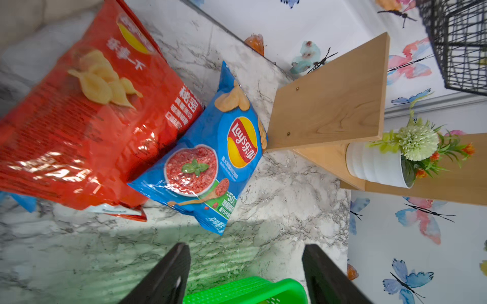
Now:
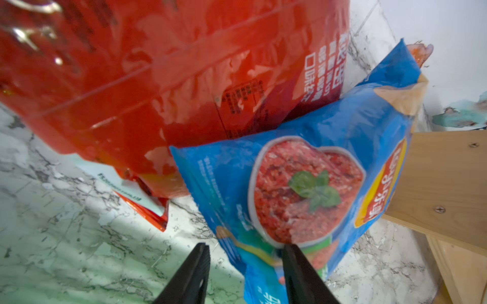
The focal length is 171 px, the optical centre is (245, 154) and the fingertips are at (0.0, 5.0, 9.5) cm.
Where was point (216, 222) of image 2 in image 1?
[166, 201]
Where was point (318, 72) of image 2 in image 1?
[177, 115]
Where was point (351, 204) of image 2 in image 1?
[217, 163]
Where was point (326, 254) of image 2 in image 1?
[222, 187]
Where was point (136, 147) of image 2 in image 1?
[114, 191]
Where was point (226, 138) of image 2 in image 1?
[150, 166]
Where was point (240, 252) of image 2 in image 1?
[183, 207]
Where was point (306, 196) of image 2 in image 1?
[191, 172]
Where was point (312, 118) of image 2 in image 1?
[185, 136]
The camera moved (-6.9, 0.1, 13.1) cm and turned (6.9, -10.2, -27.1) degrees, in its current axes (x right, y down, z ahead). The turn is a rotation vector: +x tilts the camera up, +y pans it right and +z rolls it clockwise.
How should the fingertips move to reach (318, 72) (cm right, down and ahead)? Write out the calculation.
In image 1: (177, 115)
Lens distortion: small
Without the rotation = (177, 115) rotated by (-6.9, 10.2, 27.1) degrees = (229, 119)
Parallax in x = 229 - 318 = -89 px
Pixels from centre = 229 - 245 = -16 px
Depth = (focal length * move right - pixels from centre * move ahead) / parallax = (171 * (-6.9) - (-16) * 13.1) / (-89) = (-1179.9 - (-209.6)) / (-89) = -970.3 / (-89) = 10.9 cm
Right of the camera: about 4.7 cm
Down from the camera: about -5.0 cm
Offset = (right, down, depth) - fingertips = (4.7, -5.0, 10.9) - (0.0, 5.0, 9.5) = (4.7, -10.0, 1.4) cm
Between the fingers? no
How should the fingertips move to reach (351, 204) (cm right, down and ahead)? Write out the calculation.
In image 1: (217, 163)
Lens distortion: small
Without the rotation = (217, 163) rotated by (-6.9, 10.2, 27.1) degrees = (241, 176)
Parallax in x = 241 - 351 = -110 px
Pixels from centre = 241 - 245 = -4 px
Depth = (focal length * move right - pixels from centre * move ahead) / parallax = (171 * (-6.9) - (-4) * 13.1) / (-110) = (-1179.9 - (-52.4)) / (-110) = -1127.5 / (-110) = 10.2 cm
Right of the camera: about 6.3 cm
Down from the camera: about 2.8 cm
Offset = (right, down, depth) - fingertips = (6.3, 2.8, 10.2) - (0.0, 5.0, 9.5) = (6.3, -2.2, 0.7) cm
Between the fingers? no
